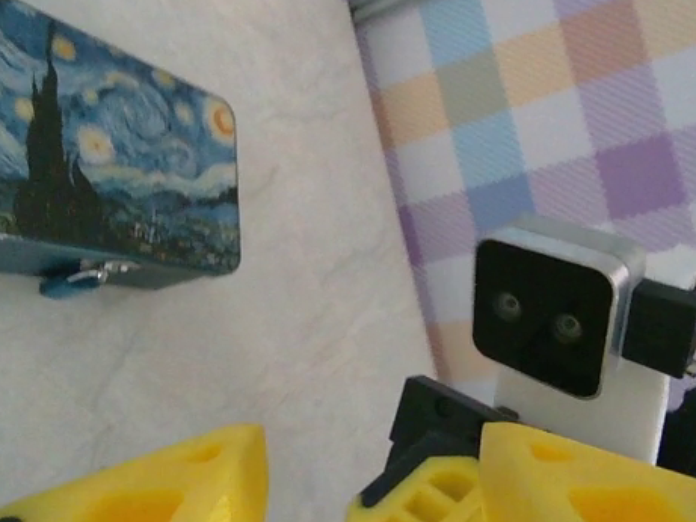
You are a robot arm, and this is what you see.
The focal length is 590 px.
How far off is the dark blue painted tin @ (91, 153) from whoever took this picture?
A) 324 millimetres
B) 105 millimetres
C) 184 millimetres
A)
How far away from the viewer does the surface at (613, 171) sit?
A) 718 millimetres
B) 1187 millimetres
A)
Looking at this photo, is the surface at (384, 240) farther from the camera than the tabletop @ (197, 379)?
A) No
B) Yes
B)
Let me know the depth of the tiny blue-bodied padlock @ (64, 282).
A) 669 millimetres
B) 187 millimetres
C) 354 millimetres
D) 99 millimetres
C)
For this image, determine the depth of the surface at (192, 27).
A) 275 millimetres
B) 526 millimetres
B)
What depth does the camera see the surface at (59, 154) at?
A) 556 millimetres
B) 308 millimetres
B)
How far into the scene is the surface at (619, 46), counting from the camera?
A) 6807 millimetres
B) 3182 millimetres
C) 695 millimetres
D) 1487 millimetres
C)
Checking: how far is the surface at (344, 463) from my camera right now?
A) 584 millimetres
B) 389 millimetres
A)
